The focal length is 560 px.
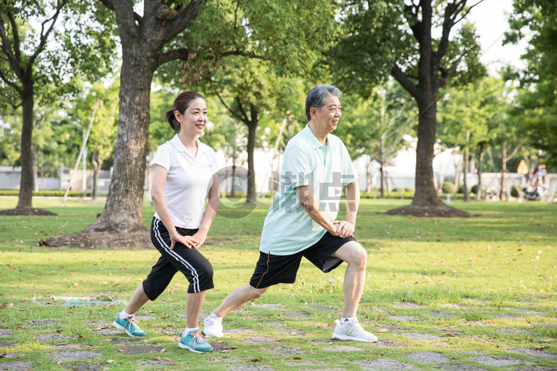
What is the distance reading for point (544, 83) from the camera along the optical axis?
96.5 ft

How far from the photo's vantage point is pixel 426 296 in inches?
256

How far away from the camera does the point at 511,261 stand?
9.95 m

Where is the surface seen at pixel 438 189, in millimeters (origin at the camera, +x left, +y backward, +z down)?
(-14430, -51106, 348)

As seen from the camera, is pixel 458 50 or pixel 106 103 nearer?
pixel 458 50

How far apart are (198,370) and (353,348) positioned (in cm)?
125

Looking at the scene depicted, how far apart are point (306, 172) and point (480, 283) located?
4382 mm

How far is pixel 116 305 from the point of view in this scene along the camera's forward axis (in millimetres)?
5937

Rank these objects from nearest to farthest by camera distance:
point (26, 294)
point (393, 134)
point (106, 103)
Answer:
1. point (26, 294)
2. point (106, 103)
3. point (393, 134)

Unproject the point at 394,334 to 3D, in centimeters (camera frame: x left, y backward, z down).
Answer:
(-98, -476, 126)

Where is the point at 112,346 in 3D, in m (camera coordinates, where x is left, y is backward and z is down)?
(1.26, -4.29, 1.23)

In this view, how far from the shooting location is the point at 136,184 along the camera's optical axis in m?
12.0

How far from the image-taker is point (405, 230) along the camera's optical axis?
1544 centimetres

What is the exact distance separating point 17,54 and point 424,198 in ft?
50.2

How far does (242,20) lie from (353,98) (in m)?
19.1

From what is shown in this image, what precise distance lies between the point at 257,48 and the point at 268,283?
10070mm

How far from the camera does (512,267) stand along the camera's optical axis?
9.19 meters

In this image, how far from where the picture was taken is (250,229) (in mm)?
15919

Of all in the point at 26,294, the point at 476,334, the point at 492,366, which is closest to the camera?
the point at 492,366

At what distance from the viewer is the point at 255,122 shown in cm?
2888

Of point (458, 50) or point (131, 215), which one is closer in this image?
point (131, 215)

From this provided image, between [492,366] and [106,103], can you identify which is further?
[106,103]

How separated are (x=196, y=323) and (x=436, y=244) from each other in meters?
9.36
